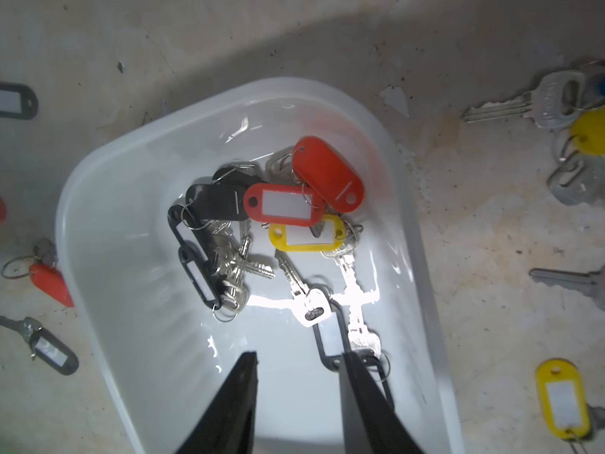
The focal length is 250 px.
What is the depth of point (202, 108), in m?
0.098
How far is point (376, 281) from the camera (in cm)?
16.2
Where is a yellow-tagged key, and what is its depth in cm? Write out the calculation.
Pixel: (291, 238)
Opposite edges: (271, 242), (345, 229)
Apparent size = √((345 - 271)² + (242 - 229)²) = 75 px
Real size ≈ 4.8 cm
Depth = focal length × real size / apparent size = 250 × 4.8 / 75 = 16.0 cm
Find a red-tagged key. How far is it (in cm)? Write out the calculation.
Pixel: (319, 166)
Opposite edges: (296, 144), (360, 203)
Apparent size = √((360 - 296)² + (203 - 144)²) = 87 px
Real size ≈ 4.9 cm
Depth = focal length × real size / apparent size = 250 × 4.9 / 87 = 14.1 cm
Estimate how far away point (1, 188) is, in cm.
20.6
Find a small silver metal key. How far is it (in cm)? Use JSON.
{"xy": [538, 104], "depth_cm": 12.9}
